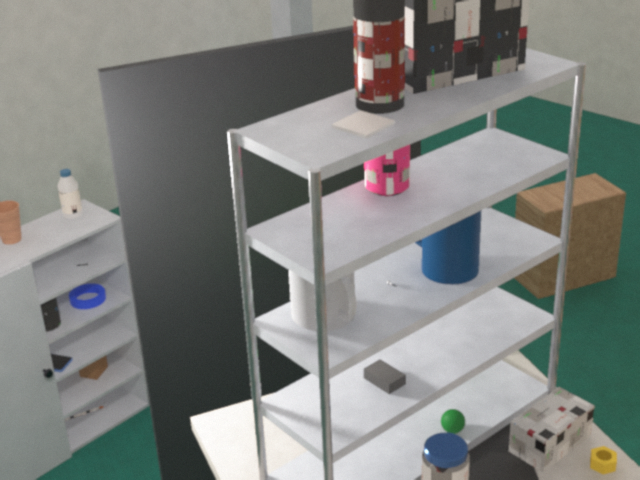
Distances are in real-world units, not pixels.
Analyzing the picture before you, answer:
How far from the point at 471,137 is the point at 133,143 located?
0.614m

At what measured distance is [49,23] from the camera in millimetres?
3882

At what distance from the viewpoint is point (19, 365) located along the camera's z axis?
9.019 ft

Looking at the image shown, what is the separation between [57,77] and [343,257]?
2991 millimetres

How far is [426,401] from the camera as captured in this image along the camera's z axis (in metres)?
1.484

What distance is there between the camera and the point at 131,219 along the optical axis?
186.9 cm

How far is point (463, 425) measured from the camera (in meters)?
1.609

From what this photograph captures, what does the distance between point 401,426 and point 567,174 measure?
487 millimetres

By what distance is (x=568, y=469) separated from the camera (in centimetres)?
156.8

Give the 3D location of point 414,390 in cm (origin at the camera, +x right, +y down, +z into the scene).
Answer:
(14.0, 22.3, 149.5)

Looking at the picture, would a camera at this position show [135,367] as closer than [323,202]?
No

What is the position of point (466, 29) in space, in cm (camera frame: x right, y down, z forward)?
(19.6, -28.2, 134.7)

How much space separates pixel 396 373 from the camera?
1.502m

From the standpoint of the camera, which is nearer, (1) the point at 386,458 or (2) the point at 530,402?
(1) the point at 386,458

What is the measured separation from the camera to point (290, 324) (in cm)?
140.2

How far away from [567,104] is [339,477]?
402.6 cm

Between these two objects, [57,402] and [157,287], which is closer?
[157,287]

